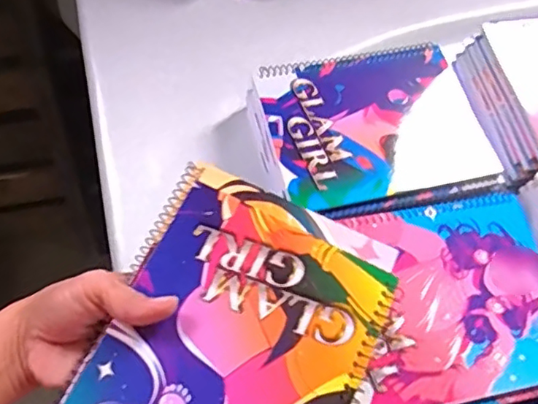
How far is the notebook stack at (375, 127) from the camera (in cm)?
54.7
